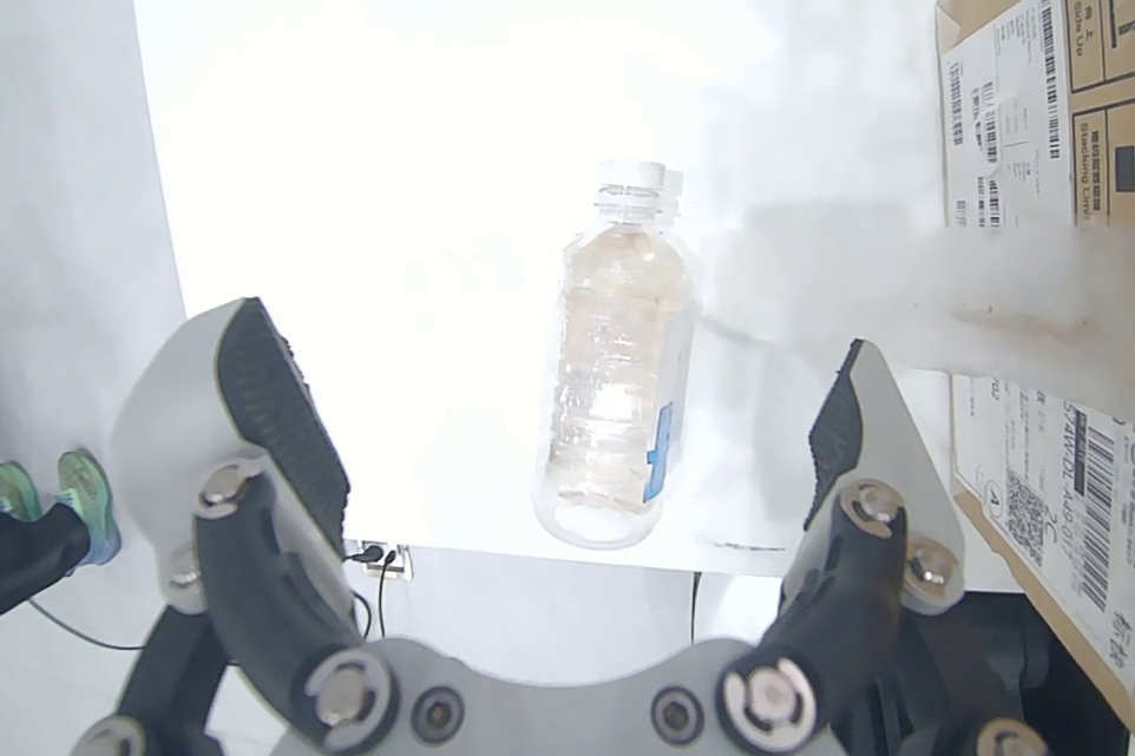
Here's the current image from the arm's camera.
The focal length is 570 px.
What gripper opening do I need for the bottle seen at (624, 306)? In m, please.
0.066 m
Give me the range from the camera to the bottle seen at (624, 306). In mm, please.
265 mm
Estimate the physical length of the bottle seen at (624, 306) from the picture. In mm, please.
181 mm
